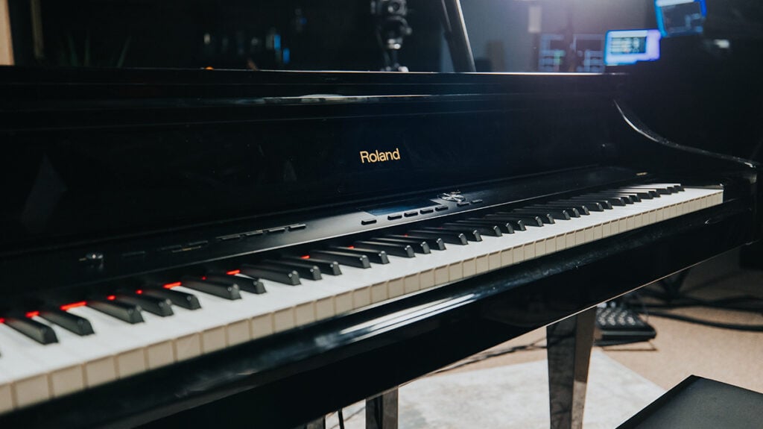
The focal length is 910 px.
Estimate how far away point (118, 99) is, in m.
1.251
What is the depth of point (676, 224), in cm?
157.9
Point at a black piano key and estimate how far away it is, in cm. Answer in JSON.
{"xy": [212, 288], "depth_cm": 118.0}
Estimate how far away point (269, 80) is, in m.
1.349
